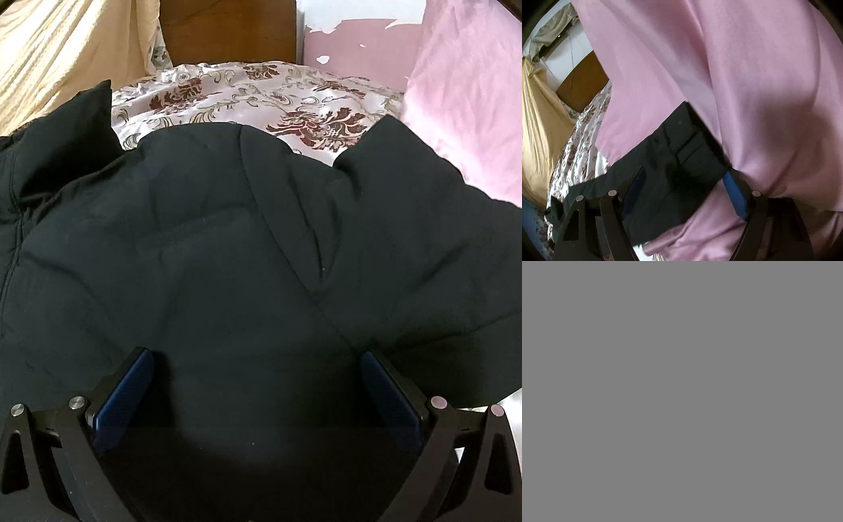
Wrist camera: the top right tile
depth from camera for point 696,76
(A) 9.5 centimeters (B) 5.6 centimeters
(A)
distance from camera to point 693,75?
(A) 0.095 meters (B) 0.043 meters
(A)
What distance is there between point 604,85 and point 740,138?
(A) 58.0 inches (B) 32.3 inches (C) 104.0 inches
(A)
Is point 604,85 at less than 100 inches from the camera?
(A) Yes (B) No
(A)
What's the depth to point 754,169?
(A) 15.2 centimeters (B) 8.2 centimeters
(B)
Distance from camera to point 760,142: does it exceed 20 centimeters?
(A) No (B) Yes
(A)
